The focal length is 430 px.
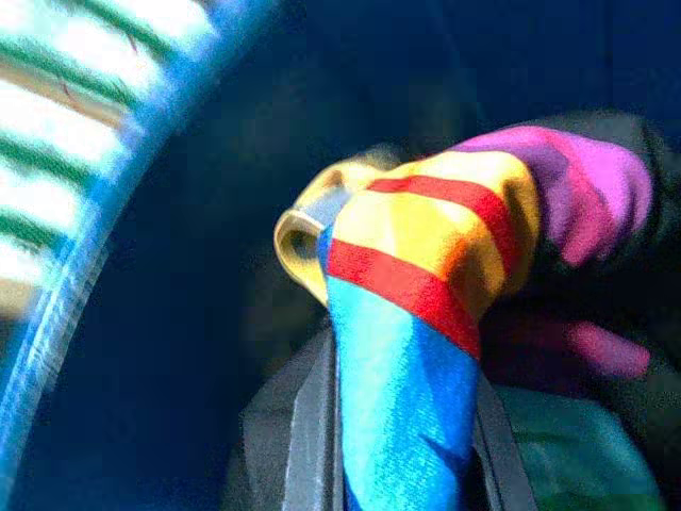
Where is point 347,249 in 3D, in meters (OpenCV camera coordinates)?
(0.001, 0.000, 0.070)

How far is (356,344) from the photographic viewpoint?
64 millimetres

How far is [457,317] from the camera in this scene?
0.208 ft

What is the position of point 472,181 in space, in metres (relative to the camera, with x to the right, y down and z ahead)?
(0.023, -0.012, 0.075)

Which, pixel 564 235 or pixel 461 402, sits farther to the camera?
pixel 564 235

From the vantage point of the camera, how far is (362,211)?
73mm

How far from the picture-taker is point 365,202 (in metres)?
0.07

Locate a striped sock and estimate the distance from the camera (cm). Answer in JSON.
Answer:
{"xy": [427, 286], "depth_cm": 6.2}

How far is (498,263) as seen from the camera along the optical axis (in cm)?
7.1

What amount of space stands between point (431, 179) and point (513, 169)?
16mm

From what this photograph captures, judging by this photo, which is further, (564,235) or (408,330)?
(564,235)

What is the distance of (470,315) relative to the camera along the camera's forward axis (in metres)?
0.07

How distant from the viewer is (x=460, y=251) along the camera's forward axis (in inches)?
2.53

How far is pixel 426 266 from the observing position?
0.207ft

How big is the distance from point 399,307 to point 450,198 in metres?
0.02

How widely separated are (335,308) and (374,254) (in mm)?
11
